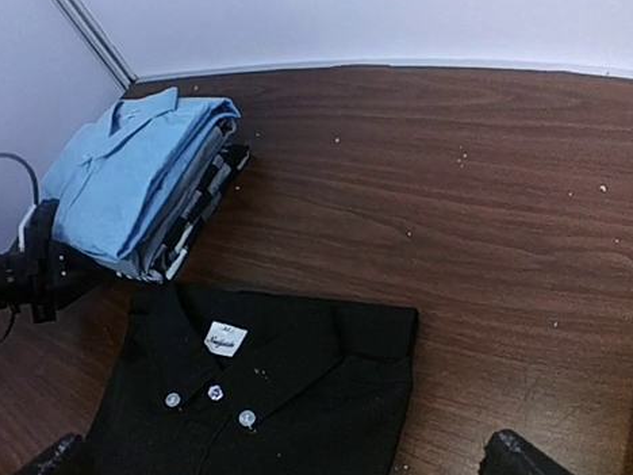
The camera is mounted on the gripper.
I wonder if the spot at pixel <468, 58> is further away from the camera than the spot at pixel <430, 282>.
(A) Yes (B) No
(A) Yes
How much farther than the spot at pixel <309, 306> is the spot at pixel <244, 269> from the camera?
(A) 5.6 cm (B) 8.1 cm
(B) 8.1 cm
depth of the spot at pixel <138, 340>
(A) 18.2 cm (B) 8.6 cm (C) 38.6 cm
(C) 38.6 cm
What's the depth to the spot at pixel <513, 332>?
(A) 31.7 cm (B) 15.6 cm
(A) 31.7 cm
